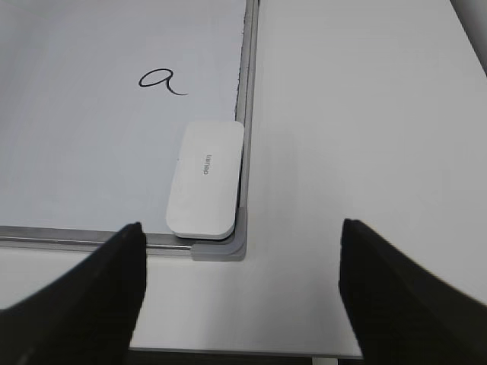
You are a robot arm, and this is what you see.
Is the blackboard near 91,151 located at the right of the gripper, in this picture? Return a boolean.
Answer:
False
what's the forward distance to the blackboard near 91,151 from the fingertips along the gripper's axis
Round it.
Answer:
About 28 cm
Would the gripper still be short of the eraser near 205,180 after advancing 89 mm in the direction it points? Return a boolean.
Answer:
True
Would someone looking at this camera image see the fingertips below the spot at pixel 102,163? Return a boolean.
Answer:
True
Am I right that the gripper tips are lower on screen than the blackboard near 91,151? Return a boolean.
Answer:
True
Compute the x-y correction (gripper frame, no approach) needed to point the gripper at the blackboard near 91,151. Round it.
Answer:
16 cm to the left, 8 cm down
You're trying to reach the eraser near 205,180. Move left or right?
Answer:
Left
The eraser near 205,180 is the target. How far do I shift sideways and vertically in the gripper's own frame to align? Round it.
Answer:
3 cm to the left, 8 cm down
